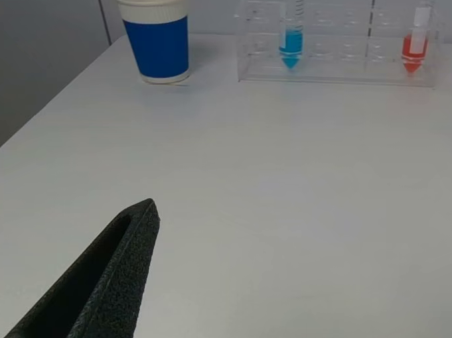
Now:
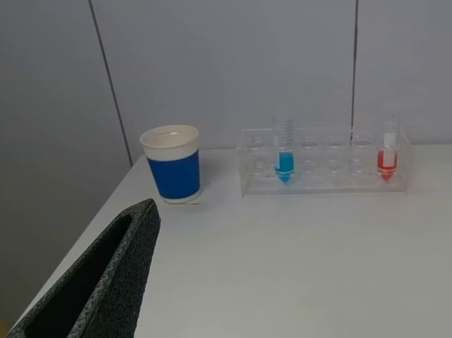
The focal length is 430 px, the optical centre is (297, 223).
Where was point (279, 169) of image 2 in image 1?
[284, 49]
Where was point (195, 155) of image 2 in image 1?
[183, 22]
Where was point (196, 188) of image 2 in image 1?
[185, 67]
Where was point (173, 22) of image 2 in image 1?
out of view
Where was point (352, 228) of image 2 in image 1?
[370, 119]
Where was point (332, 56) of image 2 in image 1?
out of view
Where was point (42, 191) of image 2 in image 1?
[9, 78]
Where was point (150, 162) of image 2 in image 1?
[127, 26]
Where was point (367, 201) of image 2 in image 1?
[387, 94]
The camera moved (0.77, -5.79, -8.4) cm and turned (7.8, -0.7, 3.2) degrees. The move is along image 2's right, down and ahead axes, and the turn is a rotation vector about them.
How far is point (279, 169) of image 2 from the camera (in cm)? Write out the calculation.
In image 1: (284, 49)
Lens distortion: small
With the camera's turn undone = (284, 49) rotated by (-7.8, 0.7, -3.2) degrees = (282, 115)
Parallax in y = 115 - 169 = -54 px
Pixels from centre = 115 - 223 = -108 px
Depth = (focal length * move down - pixels from centre * move ahead) / parallax = (430 * (-5.79) - (-108) * (-8.4)) / (-54) = (-2489.7 - 907.2) / (-54) = -3396.9 / (-54) = 62.9 cm
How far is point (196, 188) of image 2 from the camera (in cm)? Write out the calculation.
In image 1: (185, 67)
Lens distortion: small
With the camera's turn undone = (185, 67) rotated by (-7.8, 0.7, -3.2) degrees = (188, 137)
Parallax in y = 137 - 188 = -51 px
Pixels from centre = 137 - 223 = -86 px
Depth = (focal length * move down - pixels from centre * move ahead) / parallax = (430 * (-5.79) - (-86) * (-8.4)) / (-51) = (-2489.7 - 722.4) / (-51) = -3212.1 / (-51) = 63.0 cm
